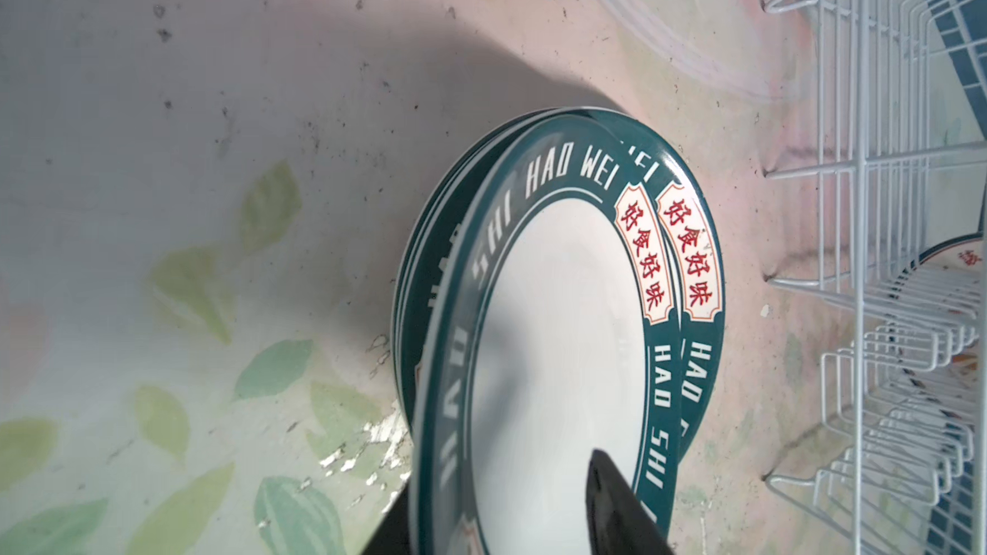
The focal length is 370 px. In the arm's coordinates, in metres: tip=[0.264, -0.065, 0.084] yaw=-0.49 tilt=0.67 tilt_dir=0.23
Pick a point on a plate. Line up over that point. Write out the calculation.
Plate: pixel (553, 368)
Spot straight below the gripper: (416, 373)
Gap right in the picture ≈ 0.046 m
Gap up in the picture ≈ 0.003 m
Picture right, in the arm's axes = (cos(yaw), sin(yaw)) = (cos(-0.49), sin(-0.49)) = (0.882, -0.471)
Picture up, in the arm's axes = (-sin(yaw), cos(yaw)) = (0.471, 0.882)
Move = gap right · picture right + gap up · picture up = 0.046 · (0.882, -0.471) + 0.003 · (0.471, 0.882) = (0.042, -0.019) m
New position = tip + move = (0.264, -0.065) + (0.042, -0.019) = (0.306, -0.084) m
Length of the move = √(0.042² + (-0.019)²) = 0.046 m
Lined up already (within 0.02 m)? 0.046 ≥ 0.02, so no
